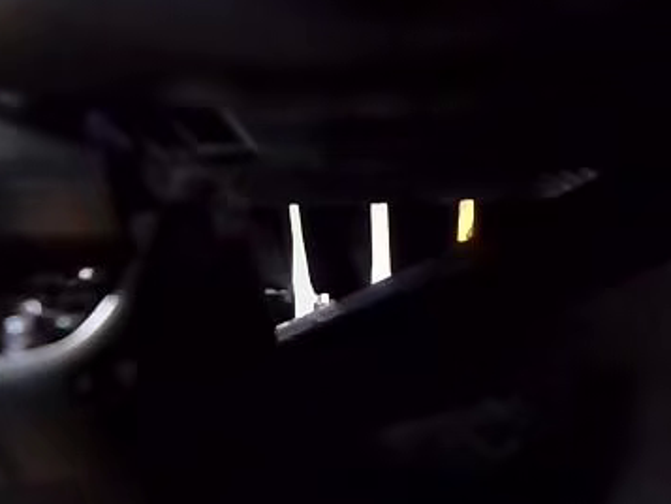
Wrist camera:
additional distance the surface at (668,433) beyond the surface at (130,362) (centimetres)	2.5
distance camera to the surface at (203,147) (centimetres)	6.0
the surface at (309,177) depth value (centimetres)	6.6
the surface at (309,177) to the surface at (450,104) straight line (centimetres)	1.7
